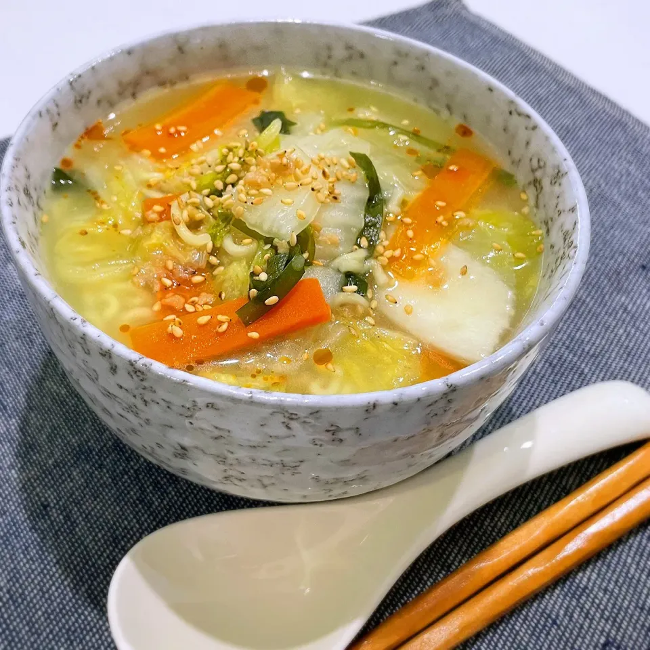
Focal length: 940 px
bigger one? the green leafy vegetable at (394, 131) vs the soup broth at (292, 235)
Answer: The soup broth.
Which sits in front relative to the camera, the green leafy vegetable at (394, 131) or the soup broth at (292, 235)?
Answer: The soup broth.
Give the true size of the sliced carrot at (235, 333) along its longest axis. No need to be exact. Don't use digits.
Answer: Forty-nine millimetres.
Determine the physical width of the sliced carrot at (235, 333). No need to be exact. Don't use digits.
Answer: Twelve millimetres.
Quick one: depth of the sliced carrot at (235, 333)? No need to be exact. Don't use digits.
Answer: Two hundred thirty-five millimetres.
